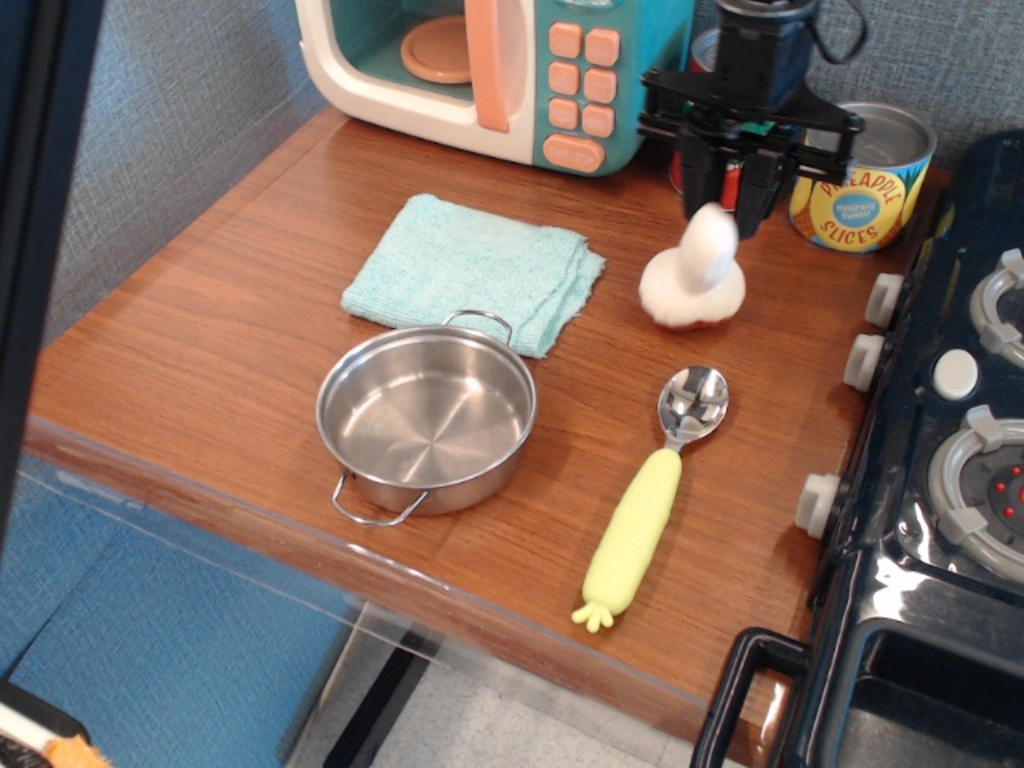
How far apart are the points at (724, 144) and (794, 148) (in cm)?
3.4
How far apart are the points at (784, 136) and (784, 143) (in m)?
0.003
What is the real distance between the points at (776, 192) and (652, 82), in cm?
7.7
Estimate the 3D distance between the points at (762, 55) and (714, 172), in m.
0.07
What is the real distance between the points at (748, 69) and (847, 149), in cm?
5.5
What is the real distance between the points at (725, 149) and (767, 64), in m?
0.05
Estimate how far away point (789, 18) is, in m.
0.39
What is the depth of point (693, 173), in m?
0.46
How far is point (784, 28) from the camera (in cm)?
39.5
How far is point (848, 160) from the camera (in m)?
0.42
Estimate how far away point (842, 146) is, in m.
0.42
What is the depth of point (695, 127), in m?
0.44
